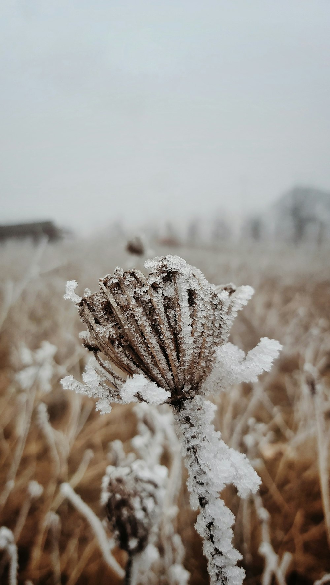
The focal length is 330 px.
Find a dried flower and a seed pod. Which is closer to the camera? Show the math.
Dried flower: at (133, 501), depth ~ 11.6 cm
Seed pod: at (158, 323), depth ~ 7.4 cm
Compare the depths: 7.4 < 11.6
Answer: seed pod
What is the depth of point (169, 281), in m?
0.07
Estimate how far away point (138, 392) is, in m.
0.07
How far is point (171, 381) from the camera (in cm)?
7.4
